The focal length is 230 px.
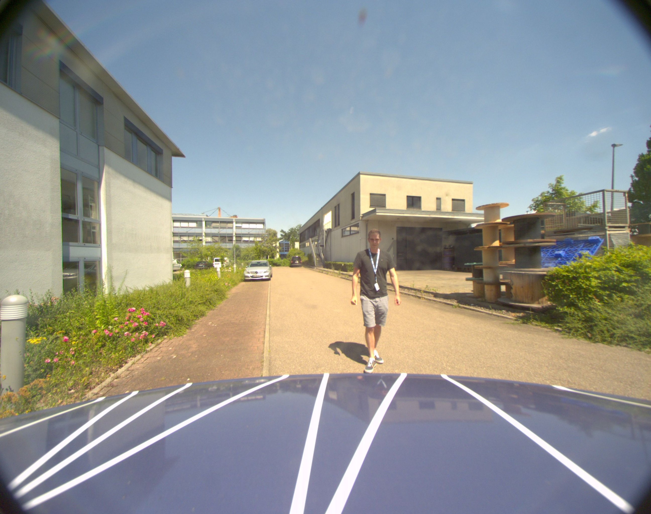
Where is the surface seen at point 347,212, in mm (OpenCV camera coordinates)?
(2235, -5005, 24211)

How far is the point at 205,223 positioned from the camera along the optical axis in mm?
47766

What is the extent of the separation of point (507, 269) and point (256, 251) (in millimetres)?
38014

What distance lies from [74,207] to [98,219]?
1.02m

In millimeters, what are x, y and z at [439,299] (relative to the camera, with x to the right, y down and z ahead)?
(3928, 1390, 7982)

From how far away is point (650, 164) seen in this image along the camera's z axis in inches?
500

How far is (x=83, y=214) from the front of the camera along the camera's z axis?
8957 mm

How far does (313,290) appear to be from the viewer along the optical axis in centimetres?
1145

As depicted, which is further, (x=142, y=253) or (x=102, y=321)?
(x=142, y=253)

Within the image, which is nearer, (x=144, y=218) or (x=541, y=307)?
(x=541, y=307)

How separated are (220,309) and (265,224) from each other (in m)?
46.4

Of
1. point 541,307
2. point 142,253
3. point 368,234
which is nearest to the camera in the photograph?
point 541,307

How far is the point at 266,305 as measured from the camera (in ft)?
26.4

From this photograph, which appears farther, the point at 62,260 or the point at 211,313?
the point at 62,260

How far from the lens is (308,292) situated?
11.1 metres

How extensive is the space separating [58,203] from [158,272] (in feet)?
21.7

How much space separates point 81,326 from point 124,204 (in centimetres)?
897

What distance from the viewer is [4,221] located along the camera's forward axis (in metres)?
6.05

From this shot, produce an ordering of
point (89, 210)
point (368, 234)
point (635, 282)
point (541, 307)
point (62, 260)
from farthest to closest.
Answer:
point (368, 234) > point (89, 210) > point (62, 260) > point (541, 307) > point (635, 282)

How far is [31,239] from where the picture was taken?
672cm

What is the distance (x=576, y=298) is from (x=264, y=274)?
14378 millimetres

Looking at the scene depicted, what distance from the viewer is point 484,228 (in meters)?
6.48

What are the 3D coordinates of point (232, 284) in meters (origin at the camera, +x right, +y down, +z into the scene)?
(-5.30, 1.43, 12.88)
